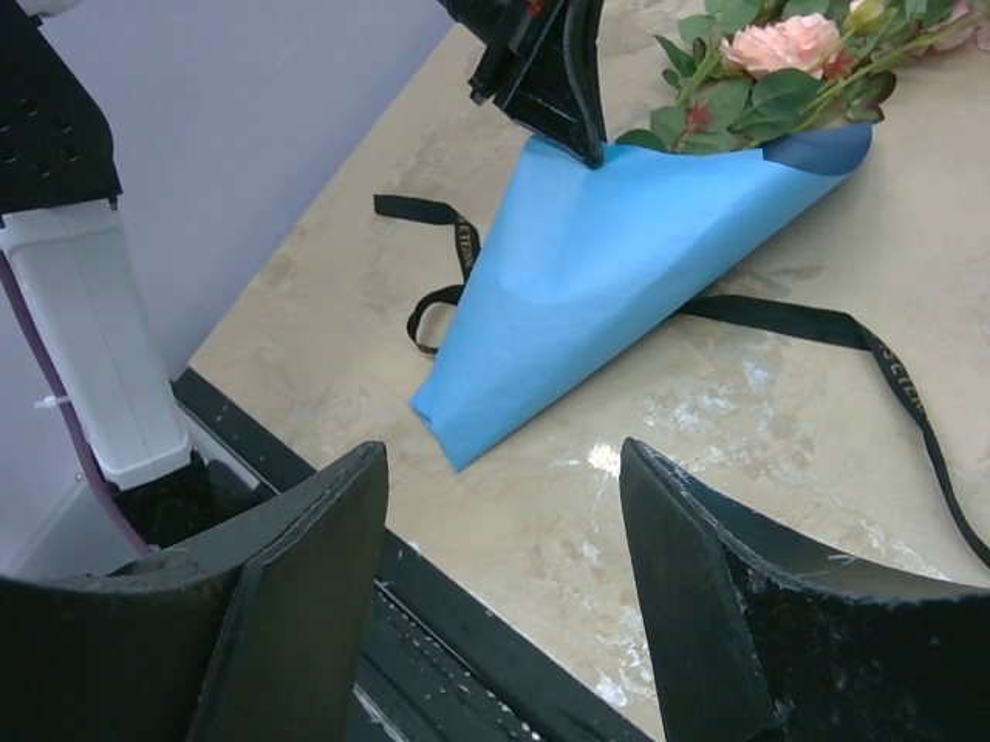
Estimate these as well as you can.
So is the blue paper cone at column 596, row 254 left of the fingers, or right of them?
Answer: right
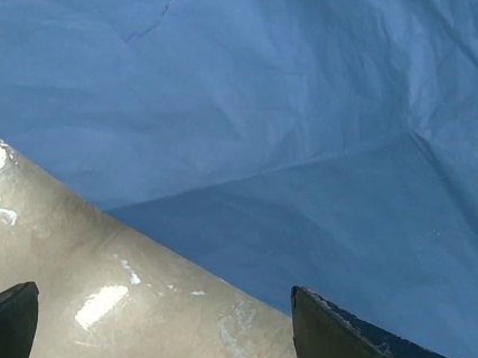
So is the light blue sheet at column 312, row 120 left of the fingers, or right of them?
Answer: right
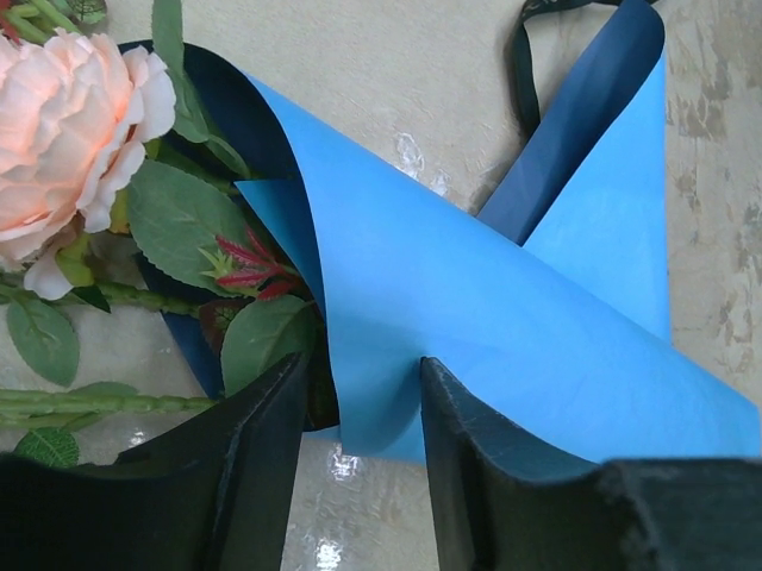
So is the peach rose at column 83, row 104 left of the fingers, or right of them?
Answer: left
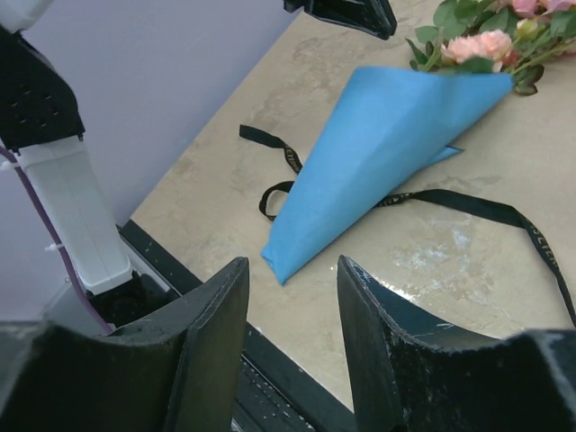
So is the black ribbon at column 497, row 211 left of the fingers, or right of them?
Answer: right
